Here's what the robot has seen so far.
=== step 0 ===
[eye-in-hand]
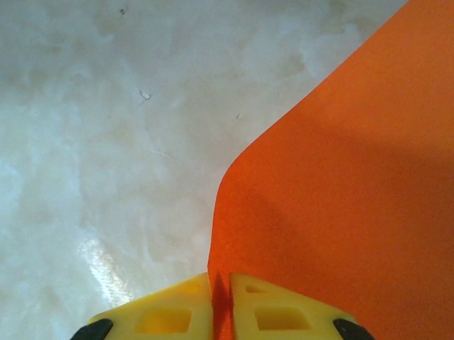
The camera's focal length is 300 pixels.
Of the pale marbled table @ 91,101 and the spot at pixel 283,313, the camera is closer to the spot at pixel 283,313.
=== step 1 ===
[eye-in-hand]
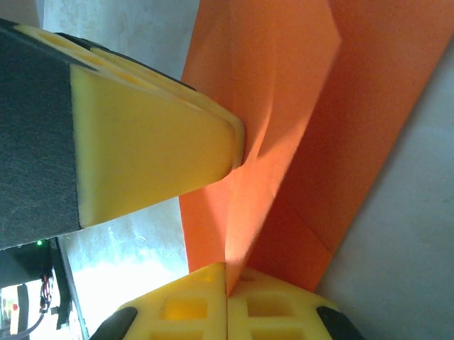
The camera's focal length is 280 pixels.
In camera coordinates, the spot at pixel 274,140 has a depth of 7.7 centimetres.
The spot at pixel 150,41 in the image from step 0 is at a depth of 15.8 centimetres.
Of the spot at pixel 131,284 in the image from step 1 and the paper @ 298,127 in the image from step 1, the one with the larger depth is the spot at pixel 131,284 in the image from step 1.
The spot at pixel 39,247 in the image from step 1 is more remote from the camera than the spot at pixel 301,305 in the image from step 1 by 30.2 centimetres.
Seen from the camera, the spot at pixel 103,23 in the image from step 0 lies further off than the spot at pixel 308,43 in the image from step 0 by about 2.3 centimetres.
